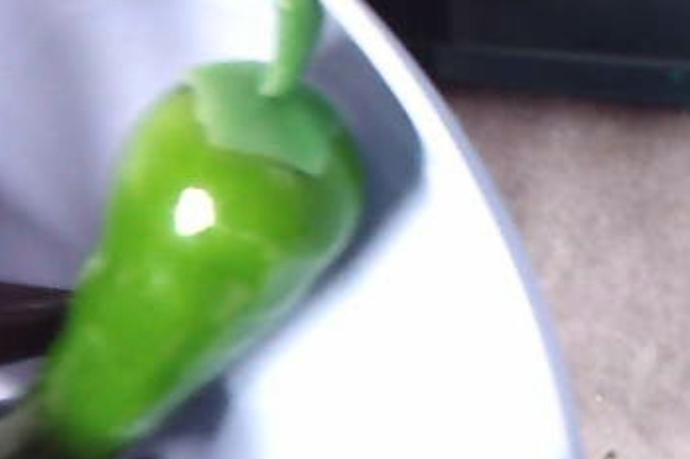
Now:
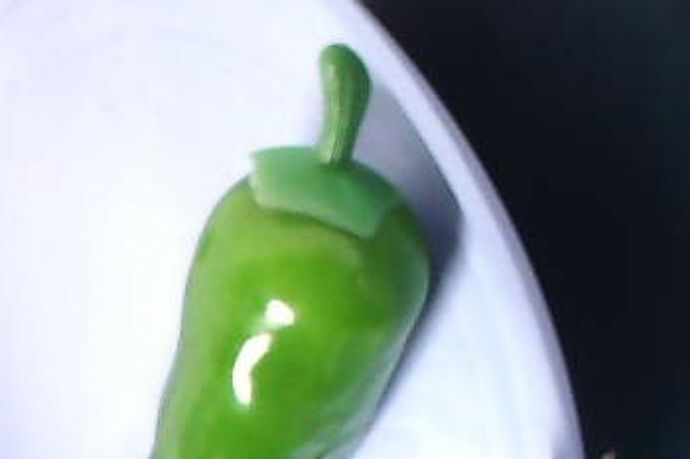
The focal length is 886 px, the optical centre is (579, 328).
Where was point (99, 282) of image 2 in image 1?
out of view
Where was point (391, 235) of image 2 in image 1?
moved
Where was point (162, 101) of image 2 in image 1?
out of view
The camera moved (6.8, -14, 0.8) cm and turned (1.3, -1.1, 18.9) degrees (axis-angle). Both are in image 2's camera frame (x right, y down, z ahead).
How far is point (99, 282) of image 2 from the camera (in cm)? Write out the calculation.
Match in image 1: out of view, so can't triangulate
Depth ≈ 17.9 cm
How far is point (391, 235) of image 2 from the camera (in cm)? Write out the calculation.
Match in image 1: it moved, so can't triangulate
Depth ≈ 13.5 cm
